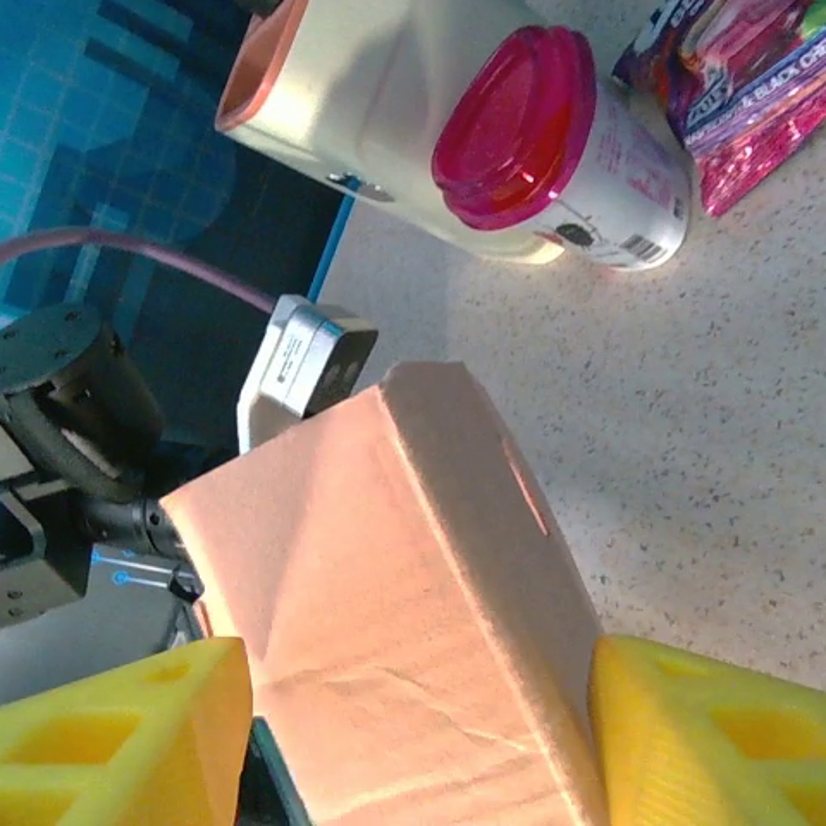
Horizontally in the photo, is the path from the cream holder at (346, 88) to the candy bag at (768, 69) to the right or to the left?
right
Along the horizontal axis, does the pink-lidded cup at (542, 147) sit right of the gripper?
yes
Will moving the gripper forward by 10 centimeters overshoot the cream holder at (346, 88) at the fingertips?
no
